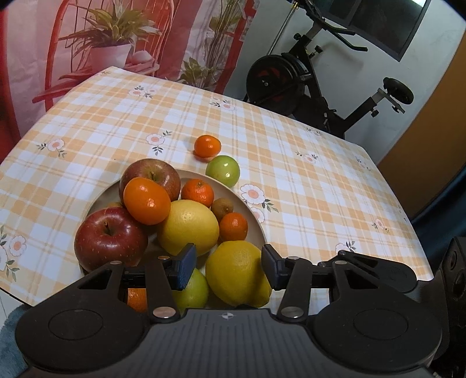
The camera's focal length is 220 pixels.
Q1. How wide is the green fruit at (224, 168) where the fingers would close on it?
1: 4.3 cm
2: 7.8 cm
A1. 1

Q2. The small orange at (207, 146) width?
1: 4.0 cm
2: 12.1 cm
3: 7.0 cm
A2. 1

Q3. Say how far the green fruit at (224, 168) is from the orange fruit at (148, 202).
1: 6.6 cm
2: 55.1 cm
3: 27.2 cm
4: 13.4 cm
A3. 4

